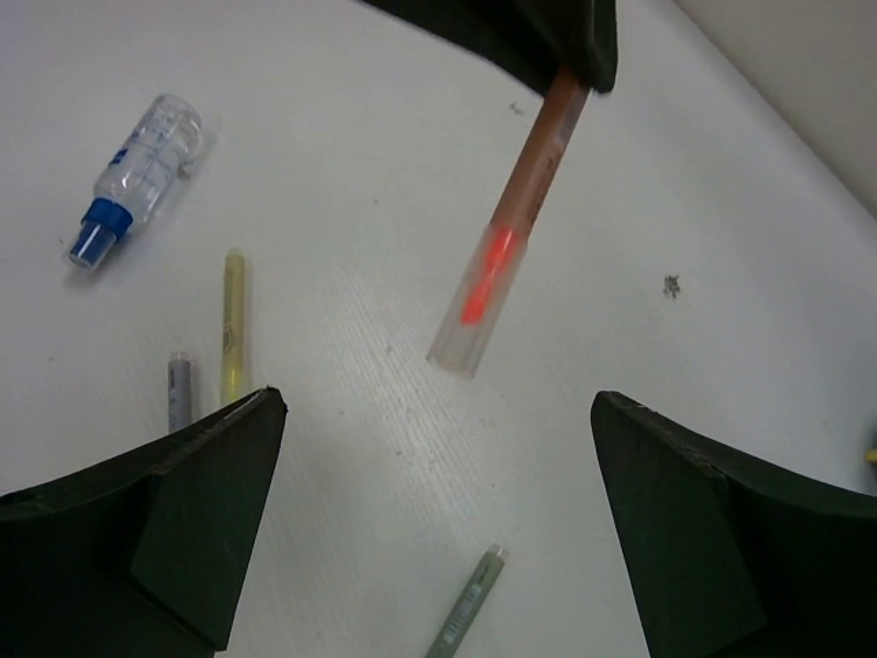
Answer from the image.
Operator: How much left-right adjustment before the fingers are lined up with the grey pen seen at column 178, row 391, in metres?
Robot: Should be 0.136 metres to the left.
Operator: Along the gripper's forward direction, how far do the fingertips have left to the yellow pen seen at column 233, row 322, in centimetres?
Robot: 12.3 centimetres or so.
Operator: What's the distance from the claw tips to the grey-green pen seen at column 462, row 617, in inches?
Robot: Estimated at 6.5 inches.
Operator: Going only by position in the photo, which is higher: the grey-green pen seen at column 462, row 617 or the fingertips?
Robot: In the photo, the fingertips appear higher than the grey-green pen seen at column 462, row 617.
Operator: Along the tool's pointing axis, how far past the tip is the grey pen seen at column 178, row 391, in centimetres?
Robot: Close to 7.8 centimetres.
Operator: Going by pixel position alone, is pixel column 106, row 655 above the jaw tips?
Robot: No.
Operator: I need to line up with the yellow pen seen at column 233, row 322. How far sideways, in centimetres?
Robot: 11.6 centimetres to the left, more or less.
